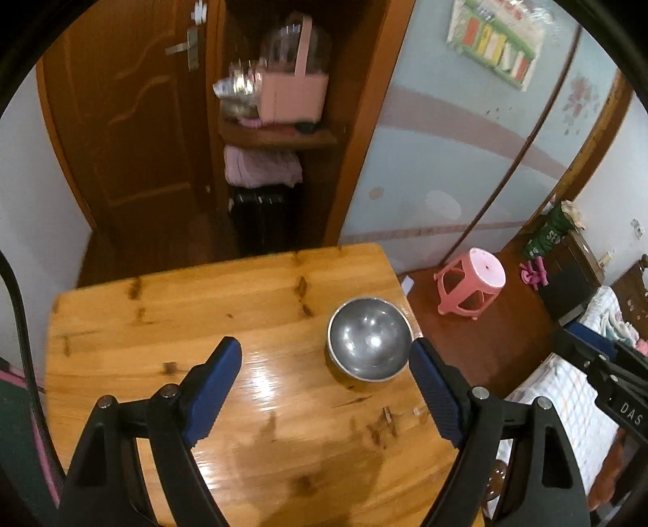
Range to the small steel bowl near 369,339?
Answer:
31.7 centimeters
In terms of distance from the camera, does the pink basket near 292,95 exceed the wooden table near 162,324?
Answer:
yep
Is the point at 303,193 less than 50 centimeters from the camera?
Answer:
nope
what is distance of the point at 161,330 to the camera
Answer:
29.9 centimeters
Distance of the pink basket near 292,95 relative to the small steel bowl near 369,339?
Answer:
60.4 centimeters
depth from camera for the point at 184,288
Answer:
34.3 centimeters
